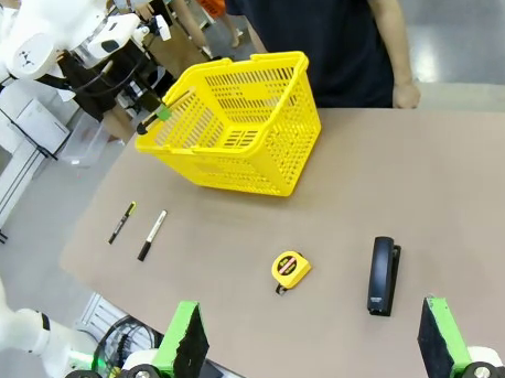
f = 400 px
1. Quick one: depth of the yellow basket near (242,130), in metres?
0.987 m
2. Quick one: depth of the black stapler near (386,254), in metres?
0.586 m
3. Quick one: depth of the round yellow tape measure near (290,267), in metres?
0.678 m
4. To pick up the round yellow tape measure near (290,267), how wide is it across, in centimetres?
5.9 cm
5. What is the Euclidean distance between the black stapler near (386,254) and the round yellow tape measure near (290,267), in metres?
0.178 m
